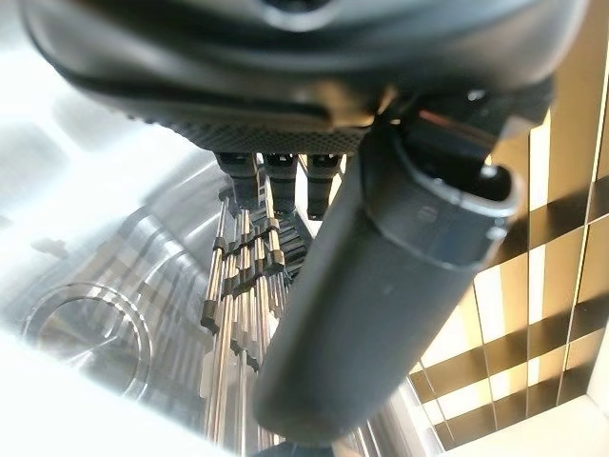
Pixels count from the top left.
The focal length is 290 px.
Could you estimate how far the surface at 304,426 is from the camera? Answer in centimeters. ~7.7 centimeters.
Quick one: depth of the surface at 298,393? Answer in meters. ~0.074 meters.
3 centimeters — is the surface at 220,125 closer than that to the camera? No.
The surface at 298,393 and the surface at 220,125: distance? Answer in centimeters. ~6.8 centimeters.
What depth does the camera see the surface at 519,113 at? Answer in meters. ~0.052 meters.
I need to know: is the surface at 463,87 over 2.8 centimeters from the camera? Yes.
